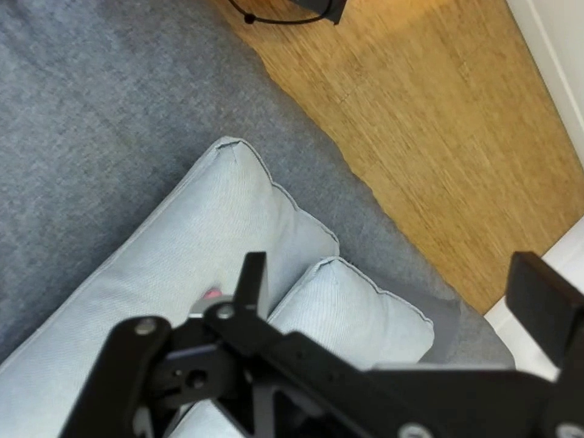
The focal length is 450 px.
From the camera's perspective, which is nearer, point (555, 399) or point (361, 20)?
point (555, 399)

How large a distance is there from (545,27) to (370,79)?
64.0cm

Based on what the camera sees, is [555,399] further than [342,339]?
No

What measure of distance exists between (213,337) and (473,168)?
1.741 metres

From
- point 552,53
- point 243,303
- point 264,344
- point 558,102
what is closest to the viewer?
point 264,344

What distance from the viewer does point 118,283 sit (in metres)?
0.736

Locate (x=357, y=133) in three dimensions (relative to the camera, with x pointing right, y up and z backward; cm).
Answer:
(22.0, 28.7, -149.4)

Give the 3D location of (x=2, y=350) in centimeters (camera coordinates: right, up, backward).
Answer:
(-54.5, -24.7, -85.5)

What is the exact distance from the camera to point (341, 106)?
1.452 metres

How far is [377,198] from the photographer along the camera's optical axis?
5.221 ft

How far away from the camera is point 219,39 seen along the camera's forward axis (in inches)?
35.92

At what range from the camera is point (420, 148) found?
1.584 metres

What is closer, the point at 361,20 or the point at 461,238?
the point at 361,20

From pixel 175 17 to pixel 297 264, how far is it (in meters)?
0.513

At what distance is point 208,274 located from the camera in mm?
741

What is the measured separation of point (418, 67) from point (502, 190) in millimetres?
626

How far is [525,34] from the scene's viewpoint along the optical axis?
1.573 meters

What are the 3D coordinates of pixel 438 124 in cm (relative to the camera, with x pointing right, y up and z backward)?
(52.4, 33.7, -158.0)

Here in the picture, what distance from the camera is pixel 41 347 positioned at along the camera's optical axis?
753 mm

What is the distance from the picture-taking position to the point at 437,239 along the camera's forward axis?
1730 millimetres

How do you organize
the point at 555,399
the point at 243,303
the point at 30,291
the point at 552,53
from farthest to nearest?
1. the point at 552,53
2. the point at 30,291
3. the point at 243,303
4. the point at 555,399

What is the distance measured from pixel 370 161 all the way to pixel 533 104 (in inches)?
27.54

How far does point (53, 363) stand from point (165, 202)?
31.7 cm
